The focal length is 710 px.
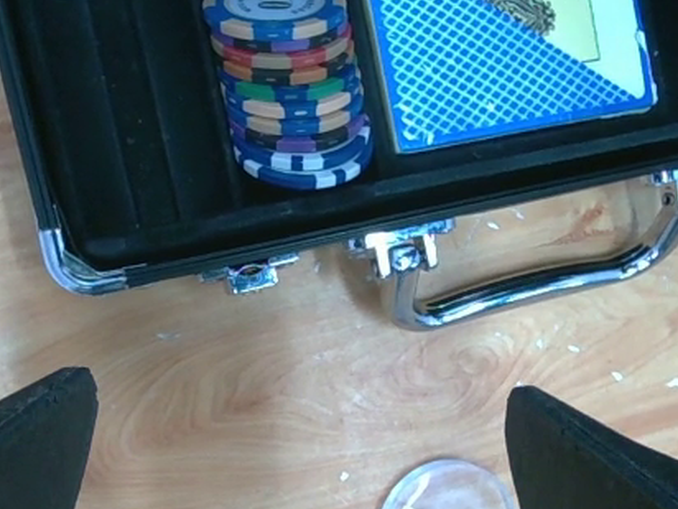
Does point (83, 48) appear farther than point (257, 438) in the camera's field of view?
No

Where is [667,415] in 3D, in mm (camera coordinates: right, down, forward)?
(124, 61, 270)

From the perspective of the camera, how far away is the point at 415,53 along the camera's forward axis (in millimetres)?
214

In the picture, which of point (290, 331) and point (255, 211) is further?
point (290, 331)

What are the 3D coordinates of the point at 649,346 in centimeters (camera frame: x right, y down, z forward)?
(11.6, 3.5, 26.9)

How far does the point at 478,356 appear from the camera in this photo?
0.816 feet

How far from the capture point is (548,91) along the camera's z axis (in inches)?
8.91

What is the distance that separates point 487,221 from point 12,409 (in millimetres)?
178

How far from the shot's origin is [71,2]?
0.203m

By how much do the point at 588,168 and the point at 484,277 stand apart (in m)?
0.051

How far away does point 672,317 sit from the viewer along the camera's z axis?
272 millimetres

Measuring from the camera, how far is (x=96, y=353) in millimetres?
213

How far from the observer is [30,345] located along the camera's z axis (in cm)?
20.7

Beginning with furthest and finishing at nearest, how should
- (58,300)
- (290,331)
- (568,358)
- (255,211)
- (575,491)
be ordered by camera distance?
(568,358) > (290,331) > (58,300) > (255,211) > (575,491)

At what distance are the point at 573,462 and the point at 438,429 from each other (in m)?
0.135

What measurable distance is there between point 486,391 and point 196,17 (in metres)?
0.154

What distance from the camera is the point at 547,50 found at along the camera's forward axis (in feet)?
0.743

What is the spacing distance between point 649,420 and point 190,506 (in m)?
0.172

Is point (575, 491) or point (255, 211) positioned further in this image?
point (255, 211)

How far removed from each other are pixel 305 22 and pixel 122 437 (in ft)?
0.436

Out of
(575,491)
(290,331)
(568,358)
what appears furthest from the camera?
(568,358)

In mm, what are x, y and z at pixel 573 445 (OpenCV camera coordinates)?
(37, 30, 112)

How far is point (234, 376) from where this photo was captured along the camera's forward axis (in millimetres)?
224
